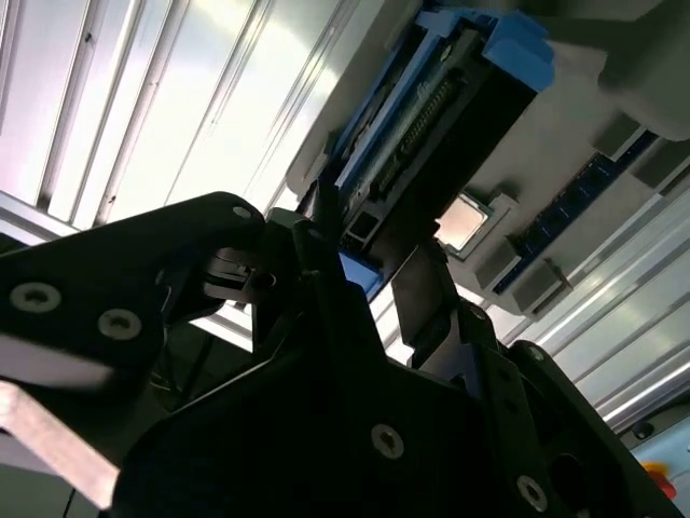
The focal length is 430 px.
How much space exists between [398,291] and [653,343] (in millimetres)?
312

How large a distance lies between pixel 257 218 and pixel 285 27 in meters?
0.180

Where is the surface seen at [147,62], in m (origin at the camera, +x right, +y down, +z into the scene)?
(-0.118, -0.117, 0.255)

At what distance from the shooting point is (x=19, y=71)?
0.261 meters

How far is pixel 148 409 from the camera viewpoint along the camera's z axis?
6.6 centimetres

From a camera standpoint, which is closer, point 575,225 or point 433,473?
point 433,473

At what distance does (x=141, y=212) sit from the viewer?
1.008 feet

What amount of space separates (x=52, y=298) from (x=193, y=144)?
0.773 ft

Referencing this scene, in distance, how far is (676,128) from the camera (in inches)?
4.68

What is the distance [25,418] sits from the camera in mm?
62

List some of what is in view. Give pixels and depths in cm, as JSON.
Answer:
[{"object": "disk", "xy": [431, 120], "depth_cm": 11.4}]

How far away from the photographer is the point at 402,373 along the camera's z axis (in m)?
0.086

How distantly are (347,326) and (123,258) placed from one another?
0.043 metres

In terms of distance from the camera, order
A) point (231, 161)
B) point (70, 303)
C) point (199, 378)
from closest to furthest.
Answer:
point (70, 303) < point (231, 161) < point (199, 378)

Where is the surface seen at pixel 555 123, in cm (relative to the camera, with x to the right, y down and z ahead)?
(12.7, -7.9, 25.3)

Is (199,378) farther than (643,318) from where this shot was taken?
Yes

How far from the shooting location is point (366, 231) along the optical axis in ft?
0.423

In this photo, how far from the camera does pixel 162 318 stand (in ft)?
0.233
